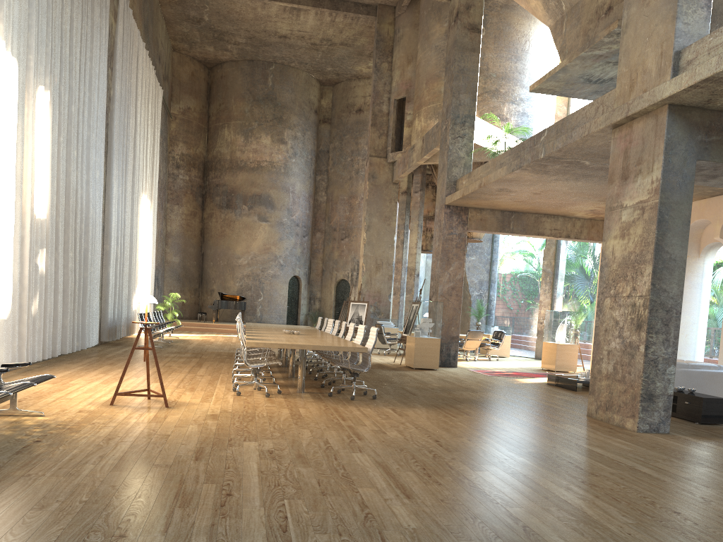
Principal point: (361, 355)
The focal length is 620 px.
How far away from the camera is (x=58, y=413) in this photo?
21.1ft

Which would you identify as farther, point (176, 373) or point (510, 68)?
point (510, 68)

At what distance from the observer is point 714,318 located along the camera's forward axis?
1406 inches

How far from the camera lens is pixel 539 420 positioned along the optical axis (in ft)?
25.8

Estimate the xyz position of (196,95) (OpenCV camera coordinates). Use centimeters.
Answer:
(-718, -1129, 2701)

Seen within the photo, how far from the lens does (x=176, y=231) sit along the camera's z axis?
2684cm

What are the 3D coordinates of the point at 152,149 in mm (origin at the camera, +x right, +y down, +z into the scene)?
(-6953, -6832, 20608)

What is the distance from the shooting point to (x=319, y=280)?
2963 centimetres

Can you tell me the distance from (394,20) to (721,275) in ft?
86.1

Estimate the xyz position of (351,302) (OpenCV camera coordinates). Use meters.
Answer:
(-0.31, -1.70, 20.10)

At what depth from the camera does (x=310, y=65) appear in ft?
87.5

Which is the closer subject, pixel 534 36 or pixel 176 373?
pixel 176 373

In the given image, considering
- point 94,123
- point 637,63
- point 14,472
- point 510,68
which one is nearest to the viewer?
point 14,472

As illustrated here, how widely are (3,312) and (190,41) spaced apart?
802 inches

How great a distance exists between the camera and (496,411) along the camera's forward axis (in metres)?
8.46

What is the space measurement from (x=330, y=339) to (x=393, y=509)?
5.94m

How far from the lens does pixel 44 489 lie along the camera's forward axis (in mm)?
3944

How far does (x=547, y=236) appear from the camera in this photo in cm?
1521

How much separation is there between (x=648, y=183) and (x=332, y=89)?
24377 millimetres

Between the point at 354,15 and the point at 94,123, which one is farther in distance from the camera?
the point at 354,15

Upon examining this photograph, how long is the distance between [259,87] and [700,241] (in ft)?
65.6

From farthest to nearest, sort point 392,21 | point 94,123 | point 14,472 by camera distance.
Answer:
point 392,21
point 94,123
point 14,472

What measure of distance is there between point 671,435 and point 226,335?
58.5 ft
